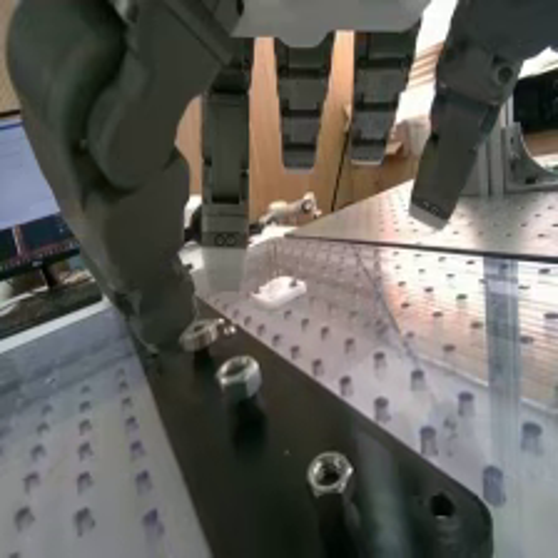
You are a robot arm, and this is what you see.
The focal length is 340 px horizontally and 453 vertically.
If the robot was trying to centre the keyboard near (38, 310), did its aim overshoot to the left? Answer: no
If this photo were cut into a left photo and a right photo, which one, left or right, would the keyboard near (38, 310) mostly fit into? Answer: left
